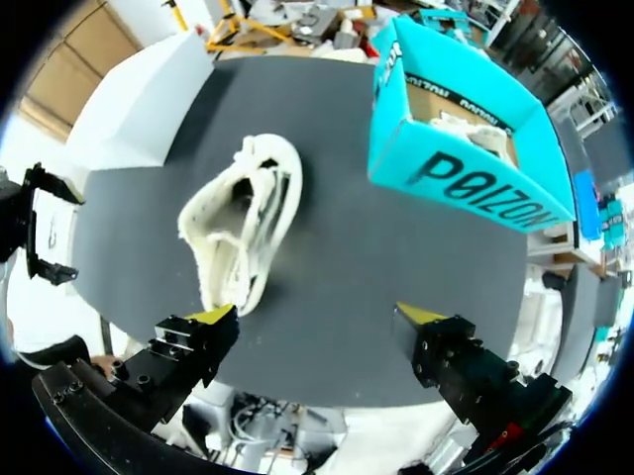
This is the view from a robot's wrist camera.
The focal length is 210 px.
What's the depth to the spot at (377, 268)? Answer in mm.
approx. 289 mm
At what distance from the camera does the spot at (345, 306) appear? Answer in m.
approx. 0.282 m
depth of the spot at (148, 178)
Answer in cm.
approx. 31.2 cm
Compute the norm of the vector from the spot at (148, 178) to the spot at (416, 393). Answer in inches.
approx. 25.6 in
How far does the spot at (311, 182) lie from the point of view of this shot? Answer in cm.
approx. 30.6 cm
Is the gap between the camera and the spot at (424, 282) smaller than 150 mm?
no
